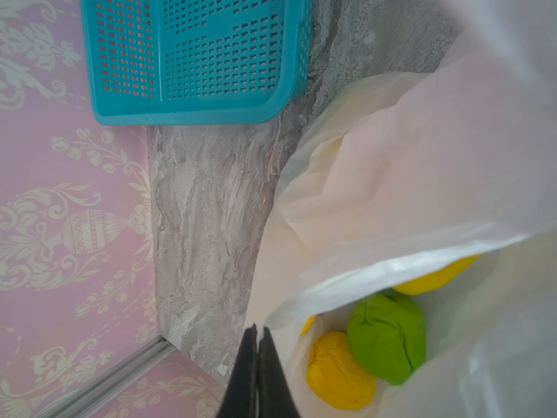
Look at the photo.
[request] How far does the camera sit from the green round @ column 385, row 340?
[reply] 21.9 cm
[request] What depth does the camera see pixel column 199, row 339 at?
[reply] 47.5 cm
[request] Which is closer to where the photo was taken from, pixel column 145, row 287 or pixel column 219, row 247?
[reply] pixel column 219, row 247
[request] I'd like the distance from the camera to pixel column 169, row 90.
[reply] 39.5 cm
